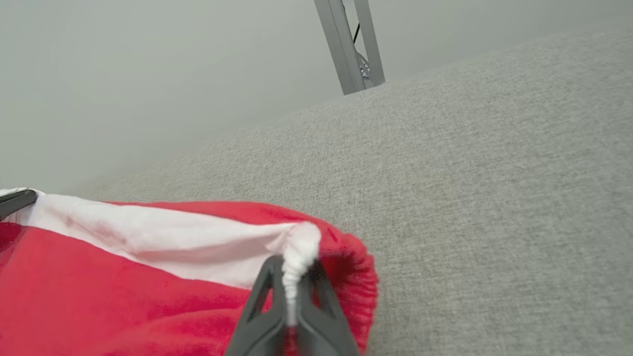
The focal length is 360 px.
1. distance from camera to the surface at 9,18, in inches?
around 22.8 inches
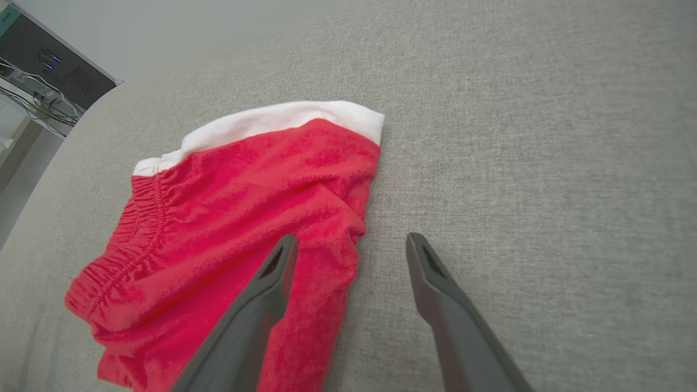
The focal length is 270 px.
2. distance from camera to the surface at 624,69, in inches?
around 4.9 inches
